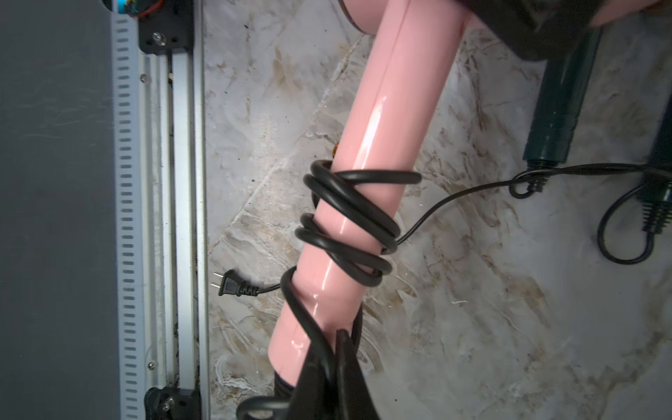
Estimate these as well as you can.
further back: the spot at pixel (123, 208) or the handle located at (385, 108)	The spot at pixel (123, 208)
further back: the spot at pixel (409, 288) or the spot at pixel (105, 185)	The spot at pixel (105, 185)
further back: the spot at pixel (122, 197) or the spot at pixel (429, 319)	The spot at pixel (122, 197)
further back: the spot at pixel (535, 344) or the spot at pixel (170, 374)	The spot at pixel (170, 374)
spatial distance the handle located at (385, 108) to the plug located at (226, 284)	11 in
